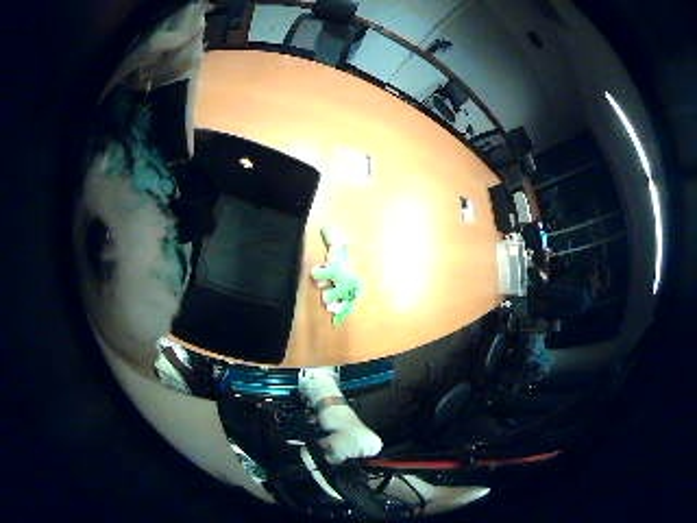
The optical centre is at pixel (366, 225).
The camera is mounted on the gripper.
Can you tell if the point at (384, 136) is more than 1 metre away from the camera? (yes/no)

No.

How far is the point at (240, 186) from me, looking through this camera?

0.32 metres.

How much distance lies between the point at (277, 125) and the point at (454, 338), point to point?

2.62 metres.

what depth is the point at (473, 210) at

1.00 metres.

Looking at this photo, what's the depth of the point at (460, 345)?

1.68 metres.

I'd like the distance from the camera to the point at (277, 125).

0.49 metres.

